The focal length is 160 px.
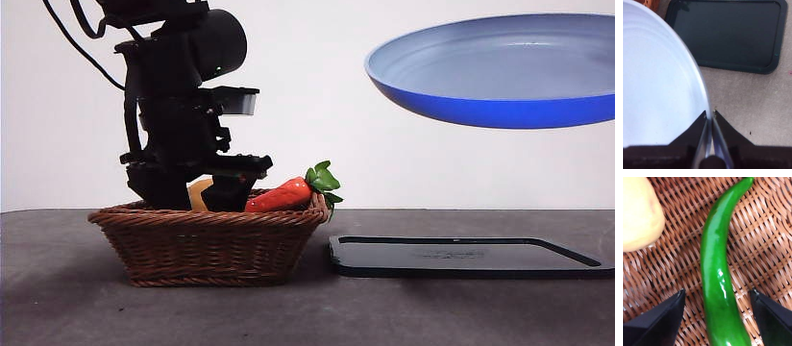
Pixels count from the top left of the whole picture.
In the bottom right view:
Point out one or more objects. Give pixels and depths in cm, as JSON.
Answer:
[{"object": "pale yellow rounded vegetable", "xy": [629, 214], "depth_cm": 11.0}, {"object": "glossy green pepper", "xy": [717, 271], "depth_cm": 12.5}]

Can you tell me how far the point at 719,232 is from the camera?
5.11 inches

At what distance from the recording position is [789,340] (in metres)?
0.073

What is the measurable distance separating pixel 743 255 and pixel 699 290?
0.172ft

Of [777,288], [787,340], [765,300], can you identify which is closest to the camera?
[787,340]

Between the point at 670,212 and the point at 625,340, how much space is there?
0.403 ft

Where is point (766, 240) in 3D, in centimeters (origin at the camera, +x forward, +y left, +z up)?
(14.4, -5.4, 1.9)

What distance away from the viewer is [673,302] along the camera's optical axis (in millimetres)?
106

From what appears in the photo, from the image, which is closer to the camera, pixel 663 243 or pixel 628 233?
pixel 628 233

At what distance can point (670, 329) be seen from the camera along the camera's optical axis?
10.2cm

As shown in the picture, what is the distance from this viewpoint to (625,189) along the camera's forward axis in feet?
0.348

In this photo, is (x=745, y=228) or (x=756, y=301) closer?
(x=756, y=301)

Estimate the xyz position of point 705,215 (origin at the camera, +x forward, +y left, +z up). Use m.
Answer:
(0.152, 0.002, 0.044)

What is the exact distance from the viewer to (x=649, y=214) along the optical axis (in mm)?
118

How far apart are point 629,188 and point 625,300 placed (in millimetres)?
98

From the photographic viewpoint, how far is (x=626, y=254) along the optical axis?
0.153 meters

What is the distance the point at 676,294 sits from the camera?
120 mm
